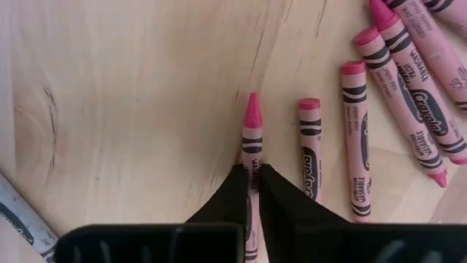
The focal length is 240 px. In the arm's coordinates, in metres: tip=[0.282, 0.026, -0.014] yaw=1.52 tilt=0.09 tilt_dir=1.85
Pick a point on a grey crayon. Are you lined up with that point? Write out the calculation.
Grey crayon: at (22, 212)
Spot straight below the gripper: (255, 173)
Error right in the image ≈ -0.102 m
Error up in the image ≈ -0.013 m
Image right, in the arm's axes = (cos(yaw), sin(yaw)) = (cos(1.52), sin(1.52)) = (0.051, 0.999)
Image up, in the arm's axes = (-sin(yaw), cos(yaw)) = (-0.999, 0.051)
Move = error right × image right + error up × image up = -0.102 × (0.051, 0.999) + (-0.013) × (-0.999, 0.051) = (0.008, -0.103) m
Target = tip + move = (0.282, 0.026) + (0.008, -0.103) = (0.290, -0.077) m
Distance to move = √(0.008² + (-0.103)²) = 0.103 m
Lined up (within 0.02 m)? 0.103 ≥ 0.02, so no
